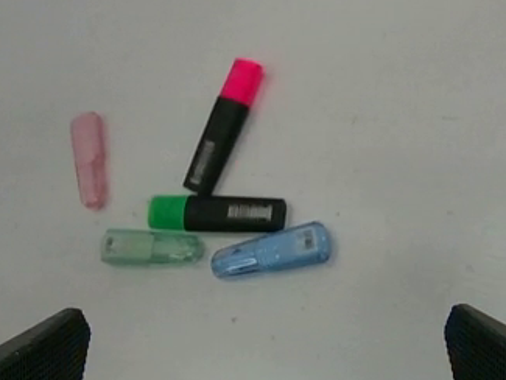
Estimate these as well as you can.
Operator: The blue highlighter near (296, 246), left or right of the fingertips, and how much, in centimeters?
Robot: right 1.7 cm
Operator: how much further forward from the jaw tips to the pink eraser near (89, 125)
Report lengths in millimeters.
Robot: 311 mm
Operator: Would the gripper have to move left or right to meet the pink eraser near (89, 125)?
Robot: left
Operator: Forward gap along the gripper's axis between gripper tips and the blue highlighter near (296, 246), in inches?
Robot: 6.6 in
